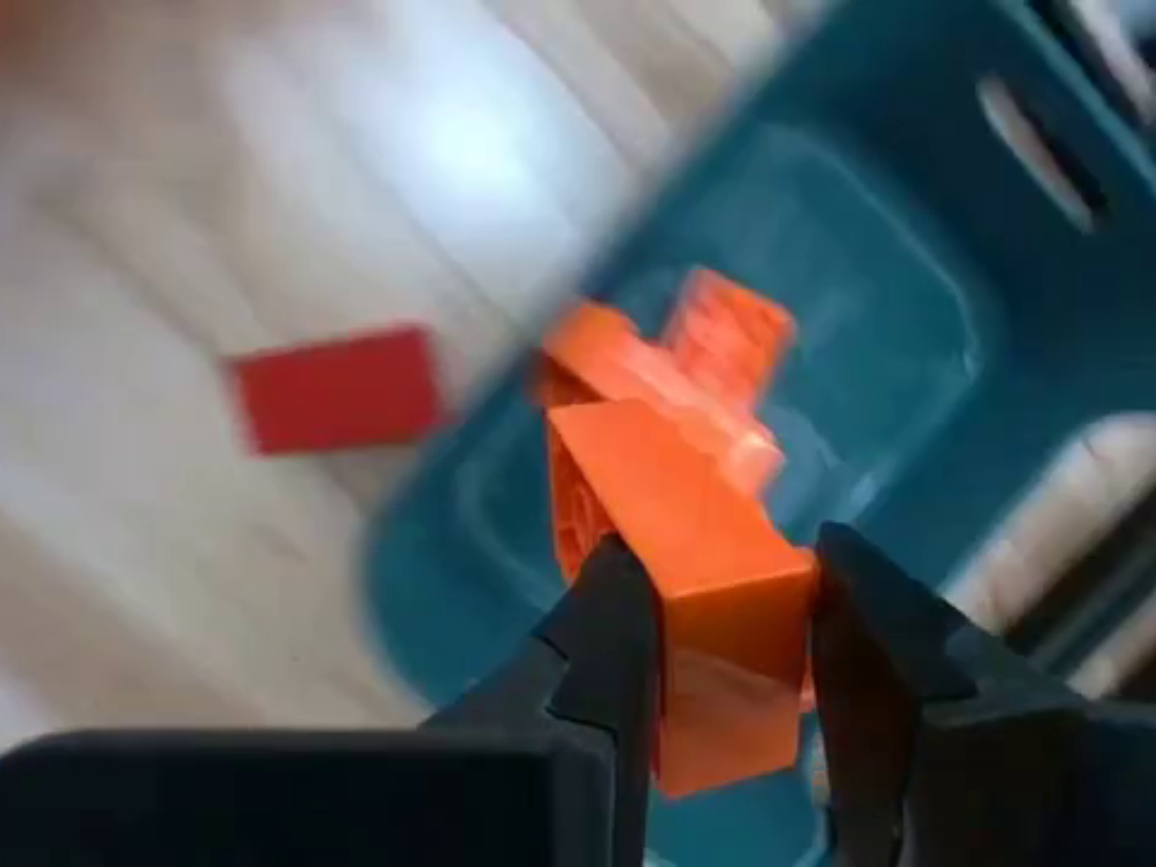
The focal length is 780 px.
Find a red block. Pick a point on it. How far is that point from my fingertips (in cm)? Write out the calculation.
Where the fingertips would meet: pixel (701, 574), depth ≈ 10.9 cm
Red block: pixel (343, 393), depth ≈ 22.0 cm
Ahead = object depth - fingertip depth = 22.0 - 10.9 = 11.1 cm
Right of the fingertips ≈ -9.1 cm
Down from the fingertips ≈ -3.2 cm
Distance = √(ahead² + right² + down²) = √(11.1² + (-9.1)² + (-3.2)²) = 14.7 cm
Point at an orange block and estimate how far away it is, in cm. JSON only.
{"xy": [733, 579], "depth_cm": 9.3}
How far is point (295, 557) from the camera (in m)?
0.24
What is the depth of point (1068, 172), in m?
0.20
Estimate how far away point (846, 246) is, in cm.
25.1
